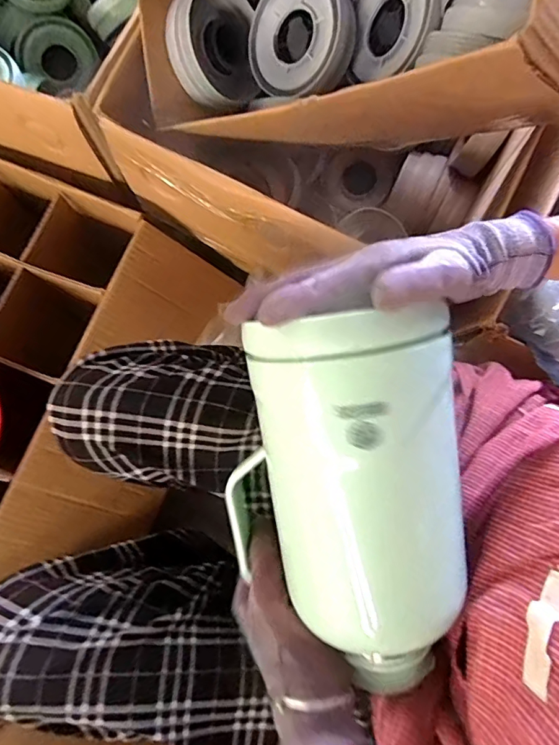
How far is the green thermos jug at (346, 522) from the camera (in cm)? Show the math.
Opposite edges: (351, 310), (376, 695)
Actual span ~ 27.5 cm
Span in pixels = sqrt((376 - 351)**2 + (695 - 310)**2) = 386 px
Focal length ~ 480 px
Depth = focal length * actual span / span in pixels = 480 * 27.5 / 386 = 34.2 cm
